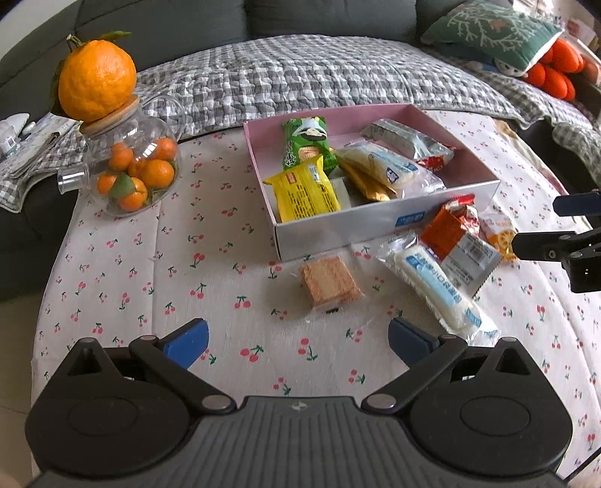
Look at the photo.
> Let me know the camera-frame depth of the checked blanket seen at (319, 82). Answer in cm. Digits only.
37.7
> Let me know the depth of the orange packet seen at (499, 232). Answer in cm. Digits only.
23.6
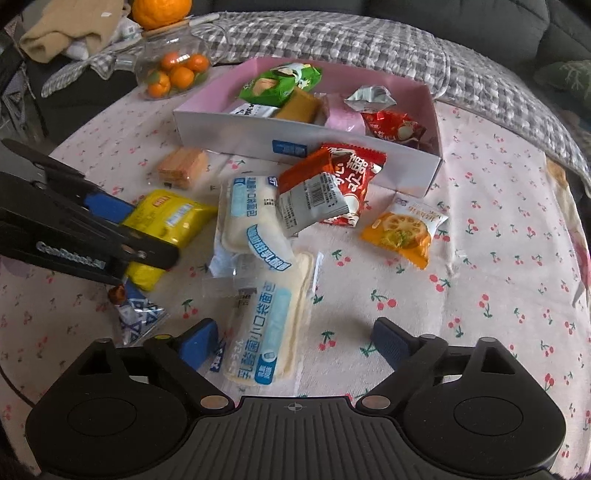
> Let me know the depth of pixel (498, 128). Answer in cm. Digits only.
30.2
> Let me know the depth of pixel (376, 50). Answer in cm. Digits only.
33.2
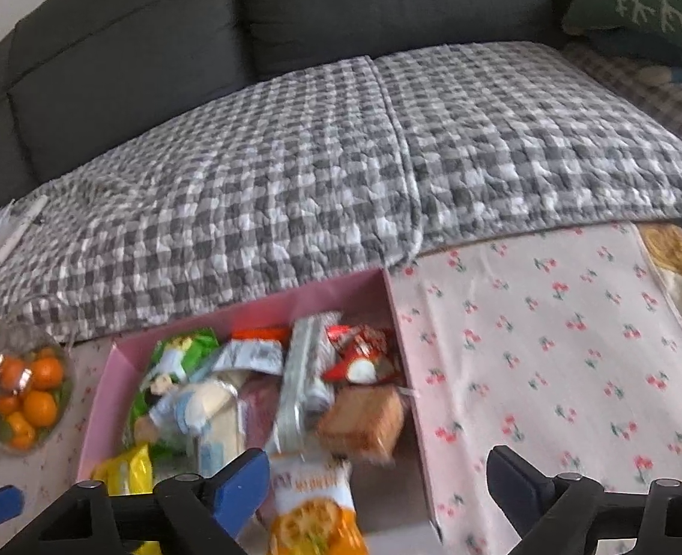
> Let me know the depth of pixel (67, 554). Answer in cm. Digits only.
5.4
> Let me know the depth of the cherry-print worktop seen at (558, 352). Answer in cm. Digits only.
28.6
